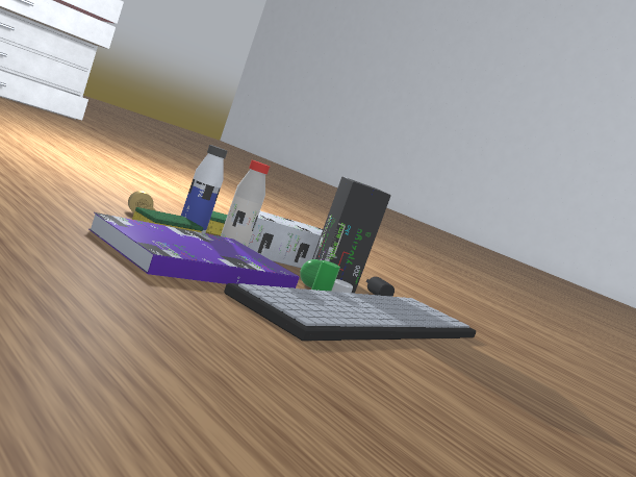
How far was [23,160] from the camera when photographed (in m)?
1.164

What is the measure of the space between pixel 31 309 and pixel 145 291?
159 mm

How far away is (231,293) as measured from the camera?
0.748 metres

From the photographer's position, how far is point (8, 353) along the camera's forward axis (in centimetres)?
42.1

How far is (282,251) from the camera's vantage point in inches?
41.97

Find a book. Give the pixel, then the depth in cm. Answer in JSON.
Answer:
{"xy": [188, 253], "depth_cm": 78.7}

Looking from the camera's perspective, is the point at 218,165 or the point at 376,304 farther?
the point at 218,165

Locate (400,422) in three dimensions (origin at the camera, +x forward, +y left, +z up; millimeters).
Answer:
(549, -70, -156)

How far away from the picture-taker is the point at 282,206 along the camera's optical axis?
6.595 feet

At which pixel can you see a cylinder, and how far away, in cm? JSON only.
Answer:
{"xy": [326, 276], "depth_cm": 90.8}

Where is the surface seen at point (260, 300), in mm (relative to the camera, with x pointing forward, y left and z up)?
(727, 64, -69)

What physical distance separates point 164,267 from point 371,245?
14.46 inches

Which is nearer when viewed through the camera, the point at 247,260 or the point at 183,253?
the point at 183,253

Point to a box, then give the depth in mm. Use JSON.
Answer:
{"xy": [352, 228], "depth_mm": 990}

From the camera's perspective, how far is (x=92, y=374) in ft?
1.425

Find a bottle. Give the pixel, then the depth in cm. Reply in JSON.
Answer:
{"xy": [246, 204], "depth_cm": 99.0}

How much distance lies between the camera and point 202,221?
1023 millimetres

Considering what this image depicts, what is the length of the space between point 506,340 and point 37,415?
0.891m

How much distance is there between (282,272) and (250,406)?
411mm

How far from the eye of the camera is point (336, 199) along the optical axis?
1.056 meters

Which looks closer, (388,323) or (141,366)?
(141,366)
